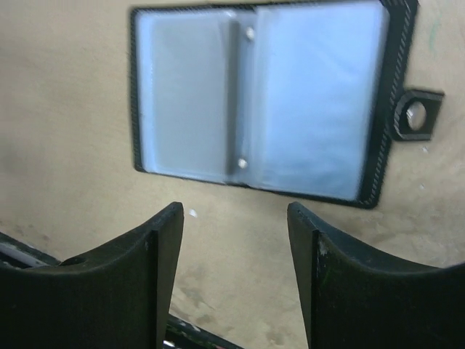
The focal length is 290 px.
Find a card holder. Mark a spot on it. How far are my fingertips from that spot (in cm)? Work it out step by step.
Where the fingertips would meet: at (235, 208), depth ≈ 15.0 cm
Card holder: at (273, 97), depth ≈ 15.2 cm
Forward = object depth - fingertip depth = 15.2 - 15.0 = 0.2 cm
Right of the fingertips ≈ 2.0 cm
Down from the fingertips ≈ -5.9 cm
Total distance = sqrt(forward^2 + right^2 + down^2) = sqrt(0.2^2 + 2.0^2 + (-5.9)^2) = 6.2 cm
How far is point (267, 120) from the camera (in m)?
0.16
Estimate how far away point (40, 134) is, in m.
0.23
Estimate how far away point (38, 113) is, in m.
0.23
